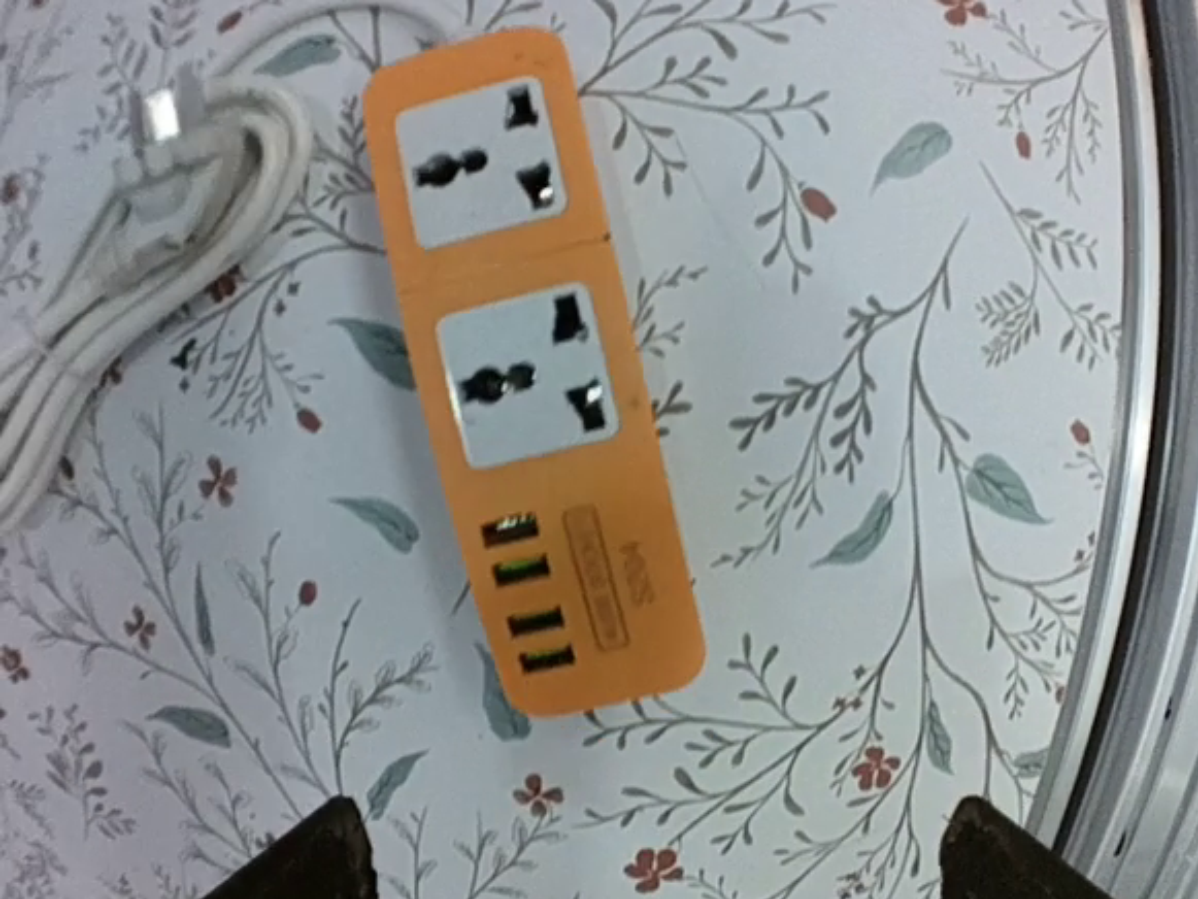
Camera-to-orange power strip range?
roughly 5.5 inches

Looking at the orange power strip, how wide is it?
roughly 1.9 inches

